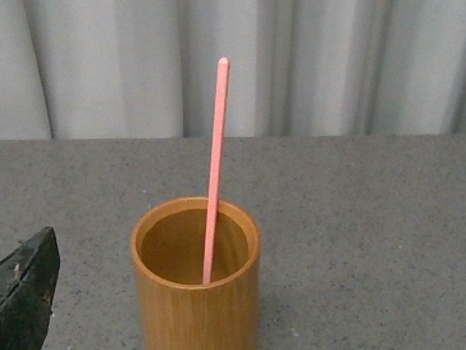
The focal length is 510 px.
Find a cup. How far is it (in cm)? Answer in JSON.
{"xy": [199, 326], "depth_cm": 29.9}
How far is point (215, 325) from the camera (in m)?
0.301
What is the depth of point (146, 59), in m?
0.602
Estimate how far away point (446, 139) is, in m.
0.656
